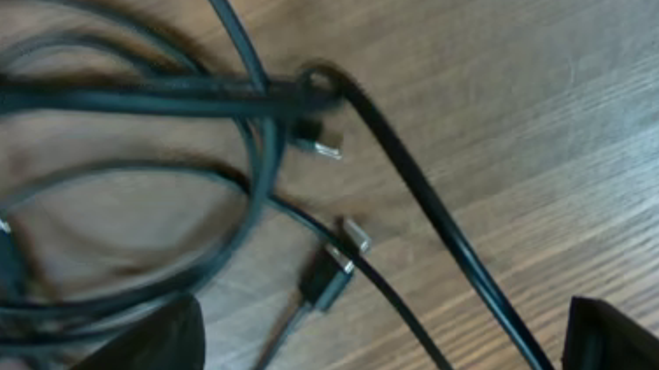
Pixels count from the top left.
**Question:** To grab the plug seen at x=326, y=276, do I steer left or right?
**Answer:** I'm going with left.

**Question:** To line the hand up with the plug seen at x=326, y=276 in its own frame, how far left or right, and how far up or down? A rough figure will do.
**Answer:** It's 2cm left and 6cm down in the gripper's frame.

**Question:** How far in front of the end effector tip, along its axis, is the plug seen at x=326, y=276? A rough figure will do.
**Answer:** 8cm forward.

